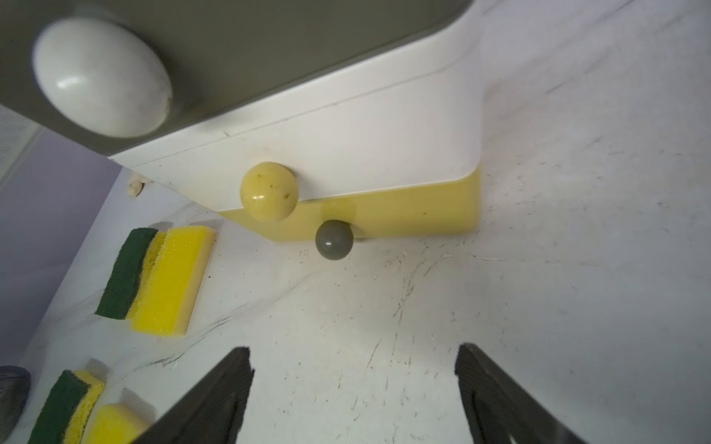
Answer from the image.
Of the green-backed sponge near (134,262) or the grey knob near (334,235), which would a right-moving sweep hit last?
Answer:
the grey knob
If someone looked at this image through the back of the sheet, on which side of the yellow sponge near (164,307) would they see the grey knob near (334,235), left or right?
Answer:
left
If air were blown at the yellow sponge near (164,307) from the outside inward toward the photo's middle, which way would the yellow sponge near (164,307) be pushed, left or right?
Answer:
right
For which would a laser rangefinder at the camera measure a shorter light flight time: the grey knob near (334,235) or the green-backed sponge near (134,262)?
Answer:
the grey knob
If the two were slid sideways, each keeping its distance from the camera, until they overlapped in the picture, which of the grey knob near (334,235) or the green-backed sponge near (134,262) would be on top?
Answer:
the grey knob
